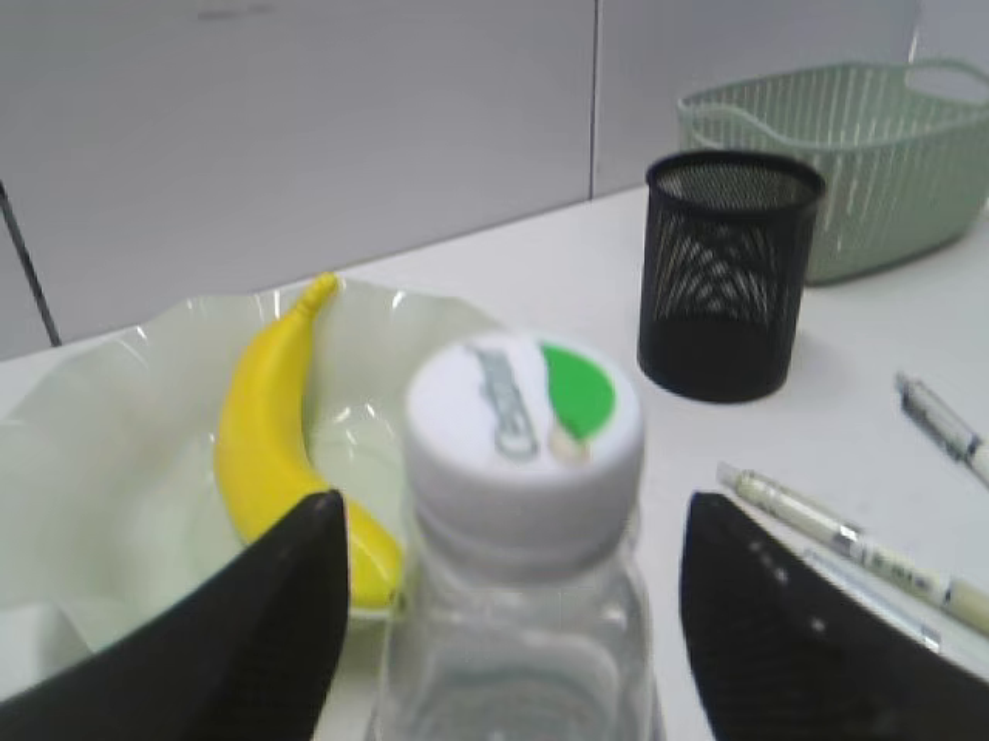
Let's figure out how wide the pen holder is. Measure in cm. Roughly is fine. Tell me briefly.
The estimated width of the pen holder is 7 cm.
how long the pen holder in real life
Measure in cm. Roughly is fine. Use a full sentence.
In real life, the pen holder is about 13 cm long.
How far apart, point to point, are the banana at (263, 466) and the plate at (115, 524) in cm? Roughly is fine. Use a full sentence.
A straight line from the banana at (263, 466) to the plate at (115, 524) would be 7 cm long.
I'd like the distance from the camera to the plate. Measure in cm. Roughly is fine. Use a full sentence.
Along the camera's viewing axis, the plate is 29 cm out.
